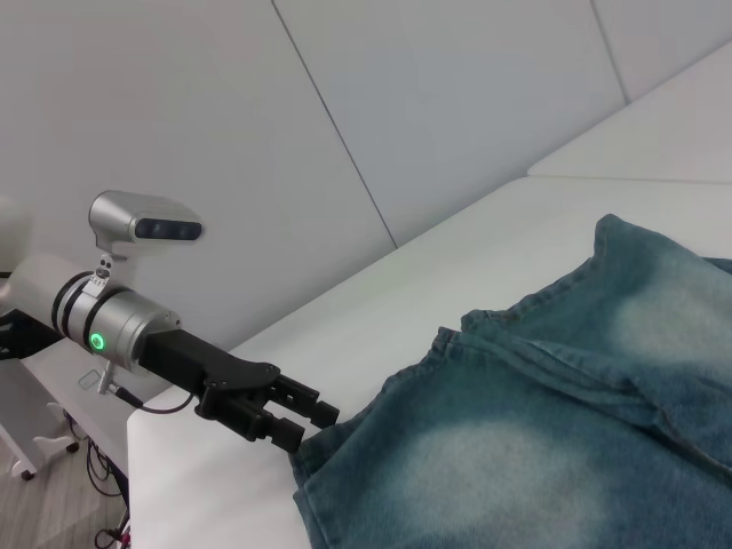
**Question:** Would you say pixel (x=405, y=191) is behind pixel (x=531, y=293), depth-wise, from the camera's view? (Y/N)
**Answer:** Y

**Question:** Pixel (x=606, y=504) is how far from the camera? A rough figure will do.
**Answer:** Close to 0.36 meters.

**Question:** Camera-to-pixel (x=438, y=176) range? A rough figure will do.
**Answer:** About 0.94 meters.

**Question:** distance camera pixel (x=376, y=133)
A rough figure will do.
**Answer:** The depth is 0.90 meters.

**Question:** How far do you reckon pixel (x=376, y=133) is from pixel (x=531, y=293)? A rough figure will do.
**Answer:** approx 0.37 meters

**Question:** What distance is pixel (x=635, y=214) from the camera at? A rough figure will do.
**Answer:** That's 0.66 meters.

